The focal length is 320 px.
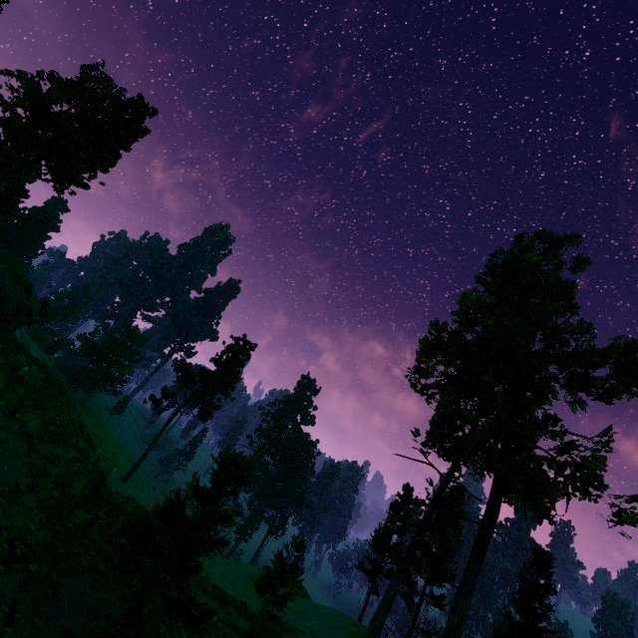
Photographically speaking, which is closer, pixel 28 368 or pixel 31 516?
pixel 31 516

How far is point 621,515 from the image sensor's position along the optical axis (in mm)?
15227

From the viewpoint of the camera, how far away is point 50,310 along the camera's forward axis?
73812 mm

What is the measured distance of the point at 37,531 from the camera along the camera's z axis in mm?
12406

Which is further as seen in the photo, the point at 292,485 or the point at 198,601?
the point at 292,485

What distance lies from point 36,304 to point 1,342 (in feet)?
7.27

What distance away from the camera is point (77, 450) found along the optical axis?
1658cm

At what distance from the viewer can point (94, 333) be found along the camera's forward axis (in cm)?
7769

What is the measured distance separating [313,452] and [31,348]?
190 feet

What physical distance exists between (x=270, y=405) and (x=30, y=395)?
6557cm

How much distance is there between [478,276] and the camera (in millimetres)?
30047

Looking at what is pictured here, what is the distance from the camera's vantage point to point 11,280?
41.9 feet

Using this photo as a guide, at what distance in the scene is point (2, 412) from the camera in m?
12.8

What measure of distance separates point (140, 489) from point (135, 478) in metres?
2.04

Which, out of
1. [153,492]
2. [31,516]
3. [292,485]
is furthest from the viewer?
[292,485]

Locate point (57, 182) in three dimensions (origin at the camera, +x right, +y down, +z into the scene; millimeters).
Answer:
(-30095, -15650, 36688)

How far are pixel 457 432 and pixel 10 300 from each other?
24.4m

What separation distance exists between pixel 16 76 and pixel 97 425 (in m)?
46.9

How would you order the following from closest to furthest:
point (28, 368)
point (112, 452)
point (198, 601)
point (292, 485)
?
point (28, 368) < point (198, 601) < point (112, 452) < point (292, 485)

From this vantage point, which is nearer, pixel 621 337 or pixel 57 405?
pixel 57 405

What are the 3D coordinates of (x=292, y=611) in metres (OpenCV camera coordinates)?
(-2.99, 33.16, 36.16)

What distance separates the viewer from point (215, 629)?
18.4 meters

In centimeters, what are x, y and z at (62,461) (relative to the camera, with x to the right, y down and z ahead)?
(-1217, 674, 1512)
